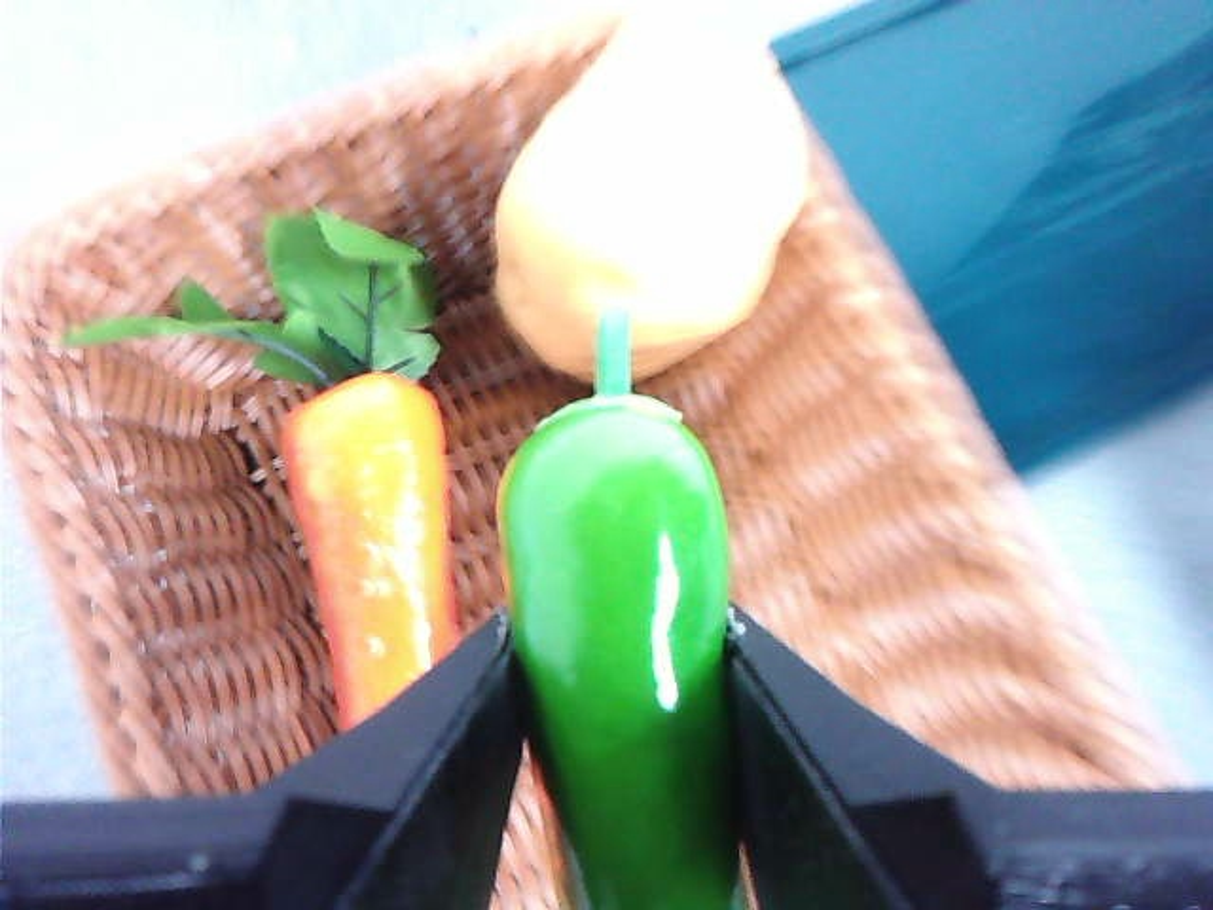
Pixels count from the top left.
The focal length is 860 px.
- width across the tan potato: 3 inches
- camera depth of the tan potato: 8 inches
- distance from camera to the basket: 8 inches
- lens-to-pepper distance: 4 inches
